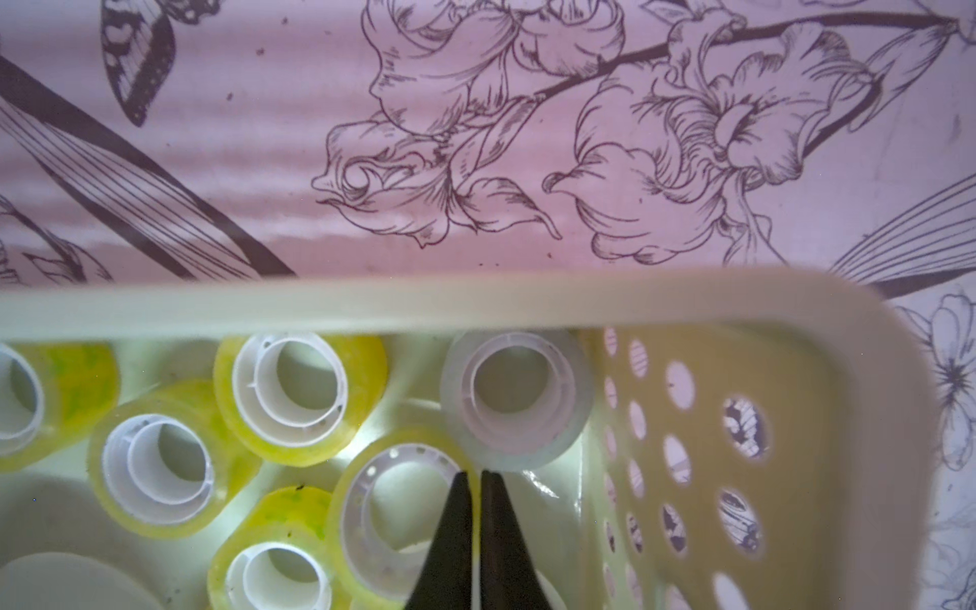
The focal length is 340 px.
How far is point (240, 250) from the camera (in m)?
0.12
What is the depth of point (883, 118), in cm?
11.1
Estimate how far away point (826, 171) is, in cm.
11.4
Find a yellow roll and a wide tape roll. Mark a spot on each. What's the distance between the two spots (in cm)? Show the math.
Yellow roll: pixel (72, 367), depth ≈ 11.4 cm
Wide tape roll: pixel (160, 505), depth ≈ 11.9 cm
Difference in the image plane ≈ 5.2 cm
Depth difference = 11.9 − 11.4 = 0.5 cm
Total distance = √(difference in the image plane² + depth difference²) = √(5.2² + 0.5²) = 5.2 cm
